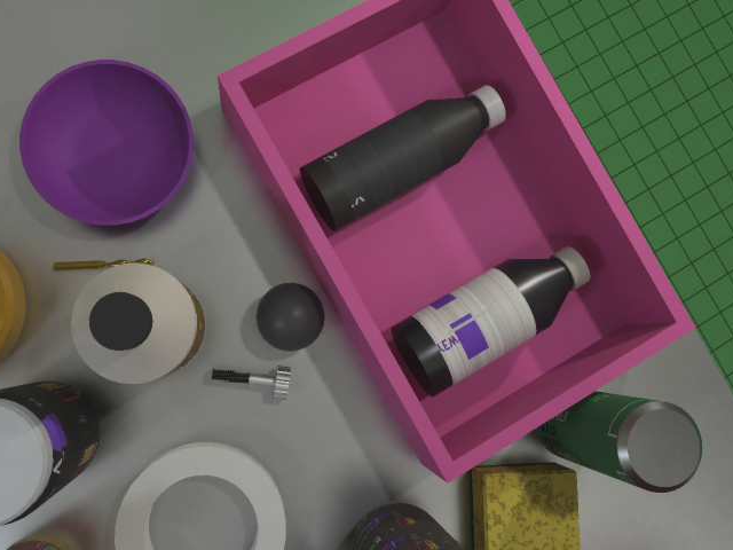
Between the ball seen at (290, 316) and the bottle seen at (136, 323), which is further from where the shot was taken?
ball
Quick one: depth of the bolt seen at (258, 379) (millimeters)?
522
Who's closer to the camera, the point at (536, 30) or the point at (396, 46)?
point at (396, 46)
